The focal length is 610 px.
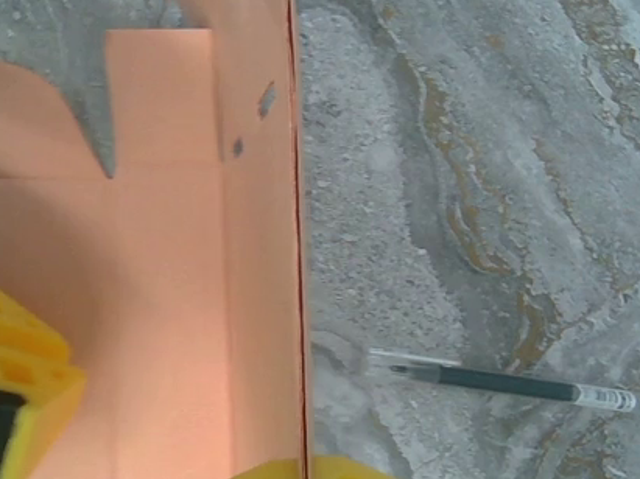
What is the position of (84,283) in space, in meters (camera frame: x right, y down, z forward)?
(-0.080, 0.015, 0.204)

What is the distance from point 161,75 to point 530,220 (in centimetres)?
15.7

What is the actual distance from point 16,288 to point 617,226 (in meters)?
0.240

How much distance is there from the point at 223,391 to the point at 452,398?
3.50 inches

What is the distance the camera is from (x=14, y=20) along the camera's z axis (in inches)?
8.24

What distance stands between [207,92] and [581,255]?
0.167 m

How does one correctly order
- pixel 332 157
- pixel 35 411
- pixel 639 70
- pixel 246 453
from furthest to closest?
pixel 639 70 > pixel 332 157 > pixel 246 453 > pixel 35 411

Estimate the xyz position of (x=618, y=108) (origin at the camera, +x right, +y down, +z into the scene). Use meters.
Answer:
(0.132, -0.058, 0.275)

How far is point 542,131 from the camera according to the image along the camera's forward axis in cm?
26.2

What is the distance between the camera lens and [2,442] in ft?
0.449

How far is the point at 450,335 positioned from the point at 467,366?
0.046 ft

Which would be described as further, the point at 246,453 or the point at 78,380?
the point at 246,453

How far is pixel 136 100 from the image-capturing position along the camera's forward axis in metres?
0.216

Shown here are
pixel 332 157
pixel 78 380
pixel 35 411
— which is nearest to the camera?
pixel 35 411

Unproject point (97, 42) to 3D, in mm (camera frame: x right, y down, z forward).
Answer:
(-80, -70, 216)

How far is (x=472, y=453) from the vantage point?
0.234m

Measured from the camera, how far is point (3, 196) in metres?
0.201

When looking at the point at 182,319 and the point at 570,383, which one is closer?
the point at 182,319

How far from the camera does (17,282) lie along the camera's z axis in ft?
0.651

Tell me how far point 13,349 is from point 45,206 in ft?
0.183

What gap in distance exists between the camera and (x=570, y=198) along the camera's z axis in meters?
0.261

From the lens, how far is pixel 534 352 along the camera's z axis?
0.247 meters
